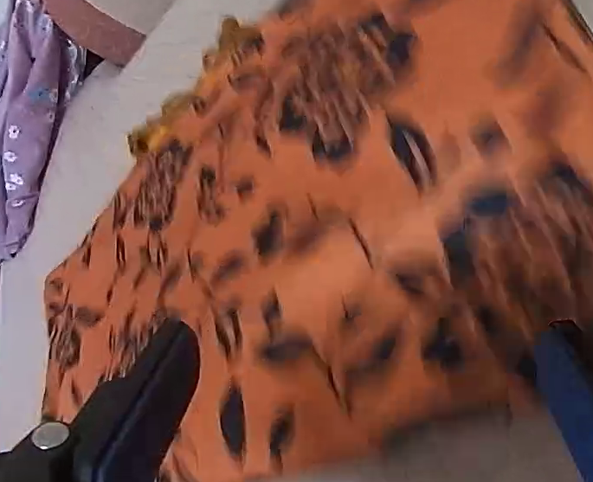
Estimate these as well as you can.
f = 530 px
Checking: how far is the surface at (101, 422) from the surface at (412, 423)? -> About 9.2 centimeters
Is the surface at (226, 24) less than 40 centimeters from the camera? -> Yep
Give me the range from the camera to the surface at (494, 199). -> About 14.4 centimeters
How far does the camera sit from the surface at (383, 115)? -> About 18.9 centimeters
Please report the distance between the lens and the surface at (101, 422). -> About 8.3 centimeters
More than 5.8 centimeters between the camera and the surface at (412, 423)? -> Yep
